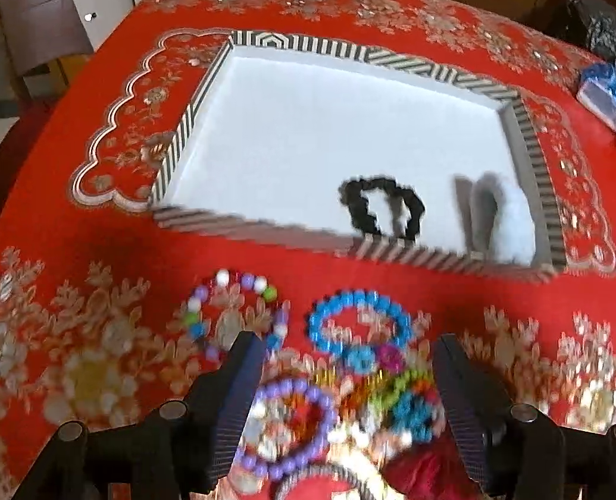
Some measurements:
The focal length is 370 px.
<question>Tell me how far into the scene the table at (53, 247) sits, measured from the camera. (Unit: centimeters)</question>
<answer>25.4 centimeters</answer>
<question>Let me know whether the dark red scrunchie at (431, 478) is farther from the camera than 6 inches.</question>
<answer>yep</answer>
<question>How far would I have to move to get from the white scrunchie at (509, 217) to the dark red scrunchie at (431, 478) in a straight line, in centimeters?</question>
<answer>20.3 centimeters</answer>
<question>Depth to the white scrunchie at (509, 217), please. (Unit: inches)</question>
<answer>10.1 inches</answer>
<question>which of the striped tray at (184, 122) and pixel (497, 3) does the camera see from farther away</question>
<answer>pixel (497, 3)</answer>
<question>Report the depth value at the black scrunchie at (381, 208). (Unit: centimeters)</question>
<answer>29.3 centimeters</answer>
